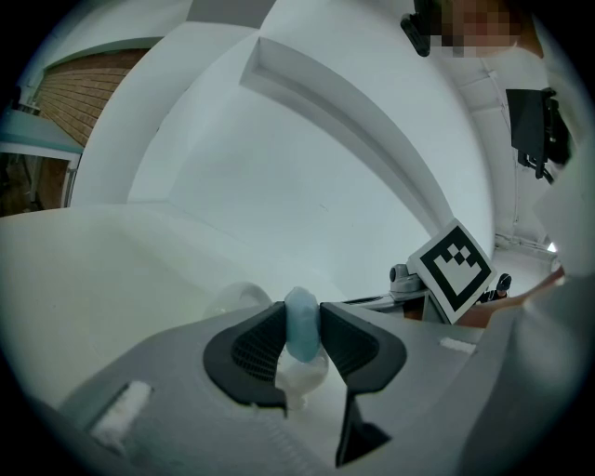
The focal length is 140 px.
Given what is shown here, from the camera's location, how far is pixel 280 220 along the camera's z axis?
1.754 feet

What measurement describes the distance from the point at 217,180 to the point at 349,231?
0.58m

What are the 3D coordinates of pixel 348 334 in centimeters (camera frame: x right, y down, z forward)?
(3.0, 6.0, 7.2)

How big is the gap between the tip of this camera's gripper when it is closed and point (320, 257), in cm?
50.7

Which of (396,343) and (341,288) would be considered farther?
(341,288)

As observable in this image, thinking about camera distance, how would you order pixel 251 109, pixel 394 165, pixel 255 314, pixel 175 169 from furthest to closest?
pixel 394 165 > pixel 251 109 > pixel 175 169 > pixel 255 314

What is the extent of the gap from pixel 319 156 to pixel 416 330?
598 millimetres

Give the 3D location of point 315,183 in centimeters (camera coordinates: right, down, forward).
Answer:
(6.7, -21.0, 54.0)

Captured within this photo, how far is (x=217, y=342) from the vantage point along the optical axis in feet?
0.16

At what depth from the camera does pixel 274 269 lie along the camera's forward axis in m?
0.52

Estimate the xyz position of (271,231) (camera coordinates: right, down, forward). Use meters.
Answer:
(-0.107, -0.019, 0.533)

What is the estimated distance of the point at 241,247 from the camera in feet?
1.59

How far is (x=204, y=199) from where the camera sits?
447 mm

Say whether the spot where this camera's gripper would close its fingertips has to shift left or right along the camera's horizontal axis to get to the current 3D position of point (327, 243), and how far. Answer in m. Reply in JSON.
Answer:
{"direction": "right", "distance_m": 0.118}

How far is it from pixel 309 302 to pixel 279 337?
0.04m

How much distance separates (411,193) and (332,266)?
2.116ft

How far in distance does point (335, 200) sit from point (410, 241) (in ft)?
2.00

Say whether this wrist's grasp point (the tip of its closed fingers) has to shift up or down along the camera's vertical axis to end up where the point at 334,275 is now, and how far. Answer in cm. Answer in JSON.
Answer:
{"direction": "down", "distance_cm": 13.7}

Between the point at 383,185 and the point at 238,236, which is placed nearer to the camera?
the point at 238,236

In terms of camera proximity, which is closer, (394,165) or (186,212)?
(186,212)

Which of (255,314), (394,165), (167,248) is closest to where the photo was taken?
(255,314)

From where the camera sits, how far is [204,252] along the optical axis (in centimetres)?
35.4

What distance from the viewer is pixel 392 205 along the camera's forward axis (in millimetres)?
660

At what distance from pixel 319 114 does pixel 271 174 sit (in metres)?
0.34

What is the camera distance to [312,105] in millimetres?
465

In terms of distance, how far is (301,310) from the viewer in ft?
0.32

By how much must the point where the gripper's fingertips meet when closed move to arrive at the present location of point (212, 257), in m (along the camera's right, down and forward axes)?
(-0.256, 0.007, 0.254)
